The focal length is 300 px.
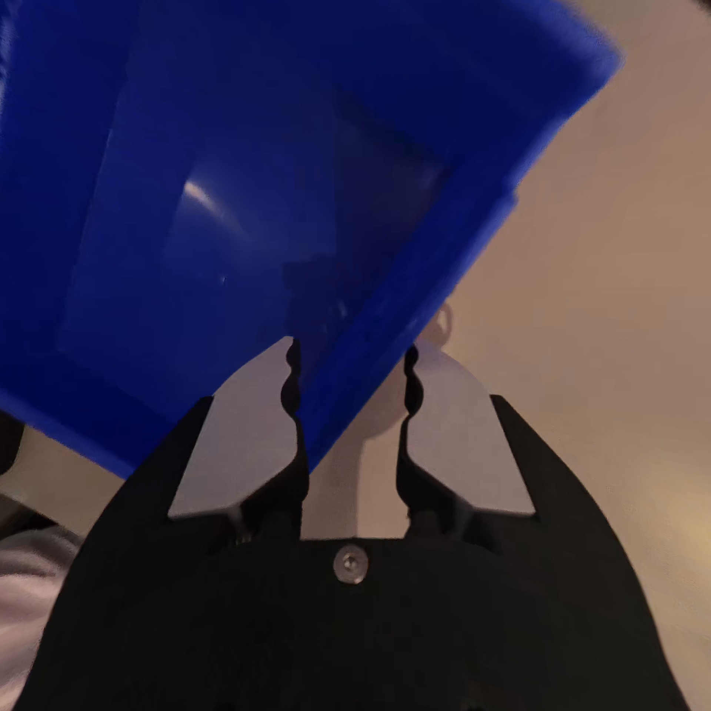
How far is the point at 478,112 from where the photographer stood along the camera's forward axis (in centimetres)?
10.6

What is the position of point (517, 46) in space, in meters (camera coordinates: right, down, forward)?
(0.042, -0.079, 0.077)

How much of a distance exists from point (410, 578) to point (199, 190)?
221mm

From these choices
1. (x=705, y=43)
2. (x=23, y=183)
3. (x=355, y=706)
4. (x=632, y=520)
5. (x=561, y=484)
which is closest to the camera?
(x=355, y=706)

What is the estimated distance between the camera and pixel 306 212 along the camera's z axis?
0.597ft

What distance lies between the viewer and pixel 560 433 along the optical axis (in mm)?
212

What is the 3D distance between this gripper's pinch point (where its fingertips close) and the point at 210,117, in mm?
156

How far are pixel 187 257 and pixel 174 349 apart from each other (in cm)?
7.0

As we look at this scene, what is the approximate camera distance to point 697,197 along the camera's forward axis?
0.518 feet

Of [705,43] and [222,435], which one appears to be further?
[705,43]

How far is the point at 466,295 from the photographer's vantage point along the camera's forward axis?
0.188m

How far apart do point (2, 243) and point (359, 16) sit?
222 mm

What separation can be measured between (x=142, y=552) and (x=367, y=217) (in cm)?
17.8

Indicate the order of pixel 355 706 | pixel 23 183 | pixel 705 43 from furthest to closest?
pixel 23 183
pixel 705 43
pixel 355 706

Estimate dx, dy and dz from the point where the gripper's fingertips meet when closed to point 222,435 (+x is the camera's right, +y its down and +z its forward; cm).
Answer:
(-3.4, 2.8, -6.6)

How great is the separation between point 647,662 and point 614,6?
0.239m

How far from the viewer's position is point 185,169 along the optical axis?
0.181 meters

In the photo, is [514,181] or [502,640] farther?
[514,181]

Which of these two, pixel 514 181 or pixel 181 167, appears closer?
pixel 514 181

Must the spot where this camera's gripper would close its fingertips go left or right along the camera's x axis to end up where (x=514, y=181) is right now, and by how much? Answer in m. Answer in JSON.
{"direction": "right", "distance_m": 0.047}

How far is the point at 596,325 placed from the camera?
0.607 feet

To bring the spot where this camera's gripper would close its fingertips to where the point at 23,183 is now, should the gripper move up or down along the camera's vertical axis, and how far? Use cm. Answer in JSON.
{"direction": "up", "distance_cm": 8.8}

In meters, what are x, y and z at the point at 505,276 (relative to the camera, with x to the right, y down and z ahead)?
(0.092, -0.048, 0.182)

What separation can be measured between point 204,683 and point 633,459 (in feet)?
0.916

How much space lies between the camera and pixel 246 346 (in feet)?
0.711

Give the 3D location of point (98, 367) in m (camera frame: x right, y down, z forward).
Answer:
(-0.205, 0.010, 0.238)

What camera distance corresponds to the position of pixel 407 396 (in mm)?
108
